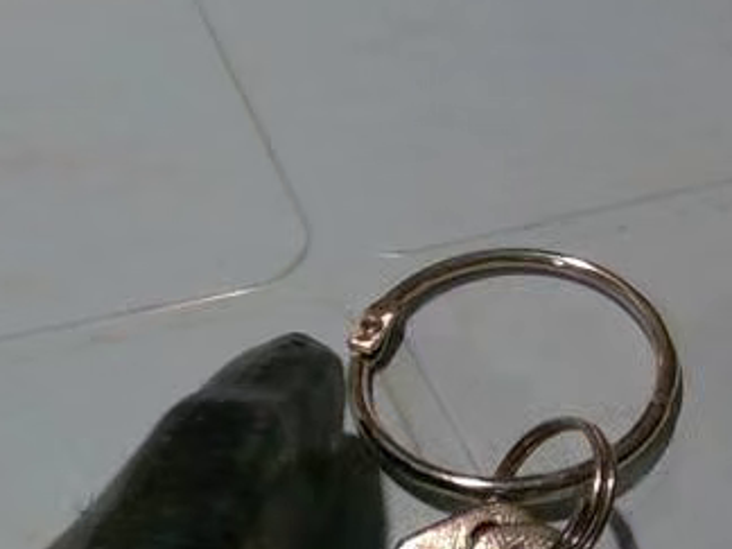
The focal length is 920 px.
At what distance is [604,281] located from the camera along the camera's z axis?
121mm

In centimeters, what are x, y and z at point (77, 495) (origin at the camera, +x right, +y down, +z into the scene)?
(-3.2, 2.5, 10.7)

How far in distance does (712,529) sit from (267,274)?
70mm

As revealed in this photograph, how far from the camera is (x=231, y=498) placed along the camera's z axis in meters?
0.071

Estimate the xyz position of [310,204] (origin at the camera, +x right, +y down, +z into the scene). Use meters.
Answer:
(-0.008, -0.011, 0.142)

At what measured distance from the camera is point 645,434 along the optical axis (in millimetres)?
99

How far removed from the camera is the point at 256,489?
2.95 inches

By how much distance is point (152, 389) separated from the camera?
11.8 centimetres

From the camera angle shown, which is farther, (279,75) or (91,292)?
(279,75)

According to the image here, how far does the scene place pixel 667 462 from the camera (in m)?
0.100

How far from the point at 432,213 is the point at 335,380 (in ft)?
0.122

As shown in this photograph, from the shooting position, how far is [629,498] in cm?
9.6

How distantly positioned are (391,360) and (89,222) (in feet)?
0.189

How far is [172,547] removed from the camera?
0.213ft

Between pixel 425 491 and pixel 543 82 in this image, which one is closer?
pixel 425 491

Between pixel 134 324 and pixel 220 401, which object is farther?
pixel 134 324

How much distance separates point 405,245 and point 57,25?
0.104 m

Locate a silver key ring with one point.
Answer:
(658,353)
